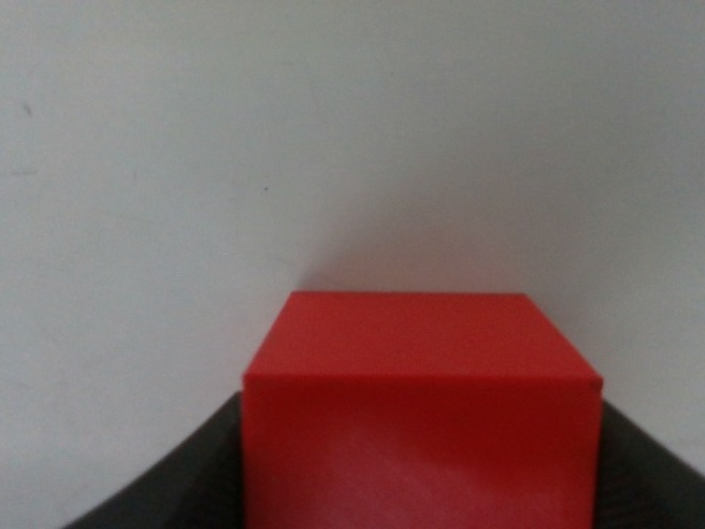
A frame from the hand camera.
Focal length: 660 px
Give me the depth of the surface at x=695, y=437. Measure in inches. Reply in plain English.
Relative to the camera, the surface at x=695, y=437 sits at a depth of 5.7 inches.
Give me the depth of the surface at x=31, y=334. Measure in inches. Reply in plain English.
The depth of the surface at x=31, y=334 is 5.8 inches.
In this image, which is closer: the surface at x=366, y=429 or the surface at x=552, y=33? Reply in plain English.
The nearer to the camera, of the surface at x=366, y=429 and the surface at x=552, y=33, is the surface at x=366, y=429.
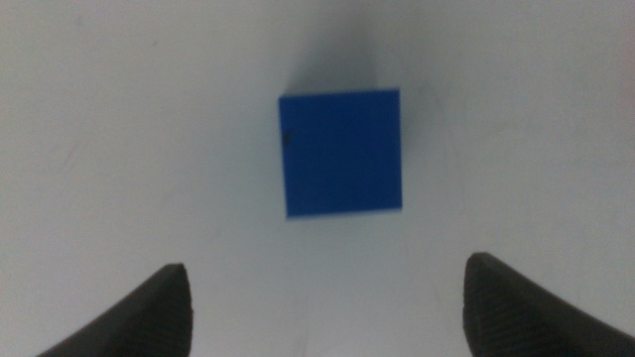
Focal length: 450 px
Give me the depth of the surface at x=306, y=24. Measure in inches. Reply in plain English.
Relative to the camera, the surface at x=306, y=24 sits at a depth of 8.8 inches.
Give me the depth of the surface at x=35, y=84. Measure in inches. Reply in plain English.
The depth of the surface at x=35, y=84 is 8.6 inches.
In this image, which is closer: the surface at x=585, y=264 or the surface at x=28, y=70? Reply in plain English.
The nearer to the camera, of the surface at x=585, y=264 and the surface at x=28, y=70, is the surface at x=28, y=70.
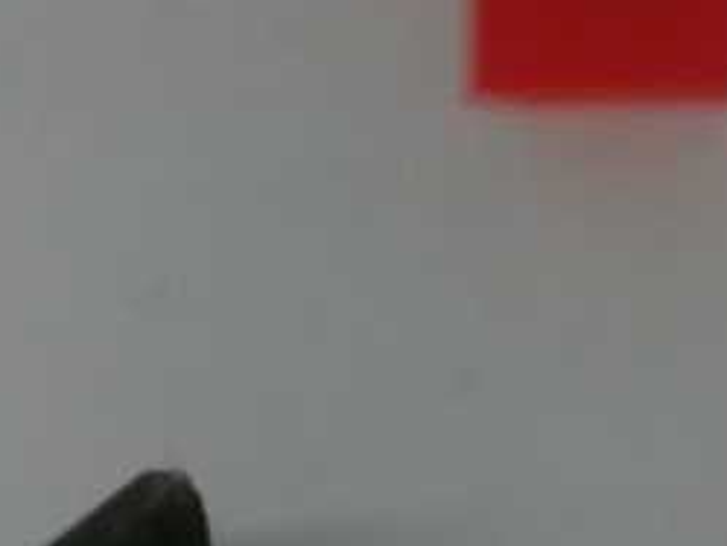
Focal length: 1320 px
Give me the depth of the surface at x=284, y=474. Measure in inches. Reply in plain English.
Relative to the camera, the surface at x=284, y=474 sits at a depth of 12.0 inches.
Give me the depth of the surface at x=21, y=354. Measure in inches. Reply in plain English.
The depth of the surface at x=21, y=354 is 12.6 inches.
